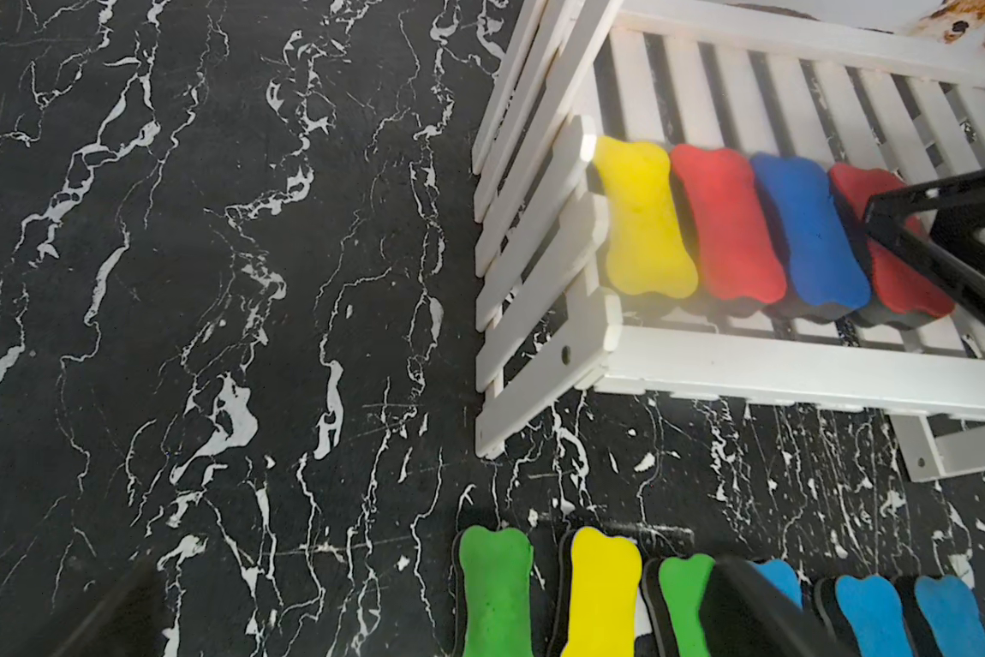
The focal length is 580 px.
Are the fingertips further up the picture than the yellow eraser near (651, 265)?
no
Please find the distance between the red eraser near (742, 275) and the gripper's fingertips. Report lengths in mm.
182 mm
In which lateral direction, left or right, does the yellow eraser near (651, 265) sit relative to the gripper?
right
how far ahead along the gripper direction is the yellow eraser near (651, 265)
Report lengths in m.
0.135 m
